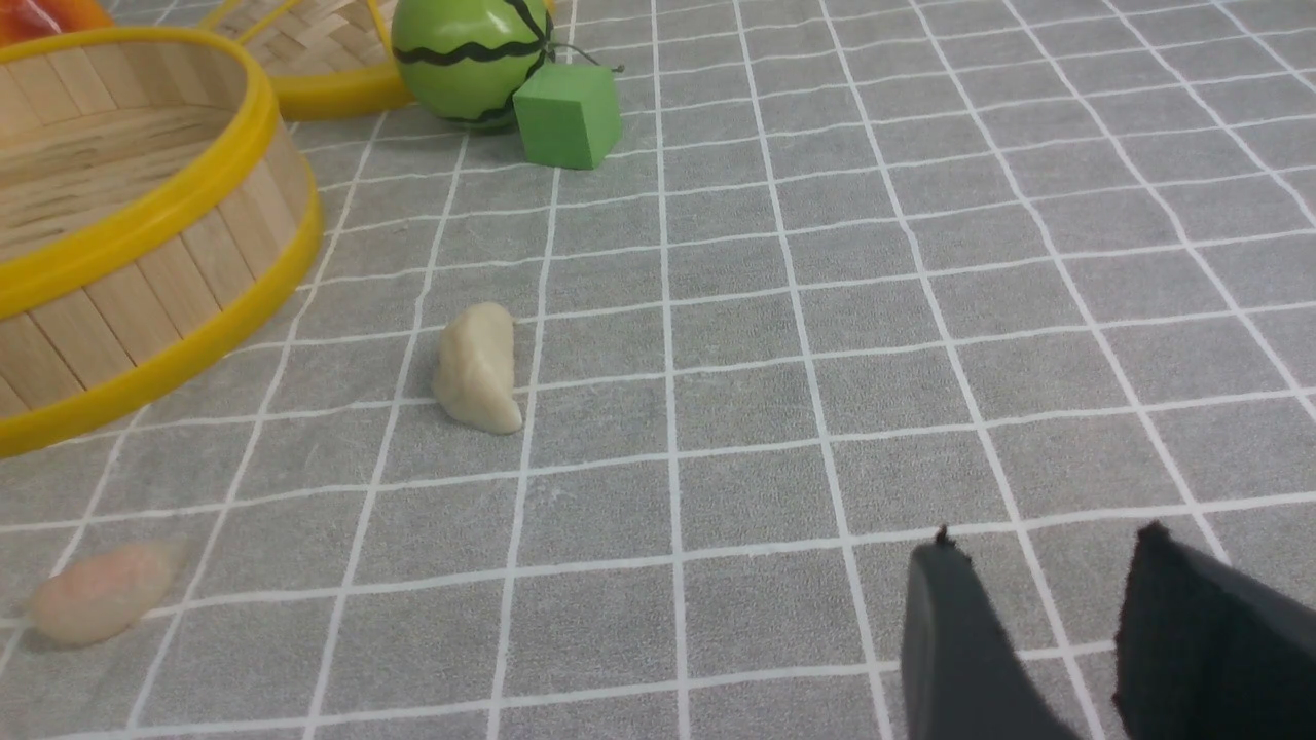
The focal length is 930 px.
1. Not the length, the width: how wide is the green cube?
Approximately 49 mm.
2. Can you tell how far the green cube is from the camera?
Approximately 408 mm.
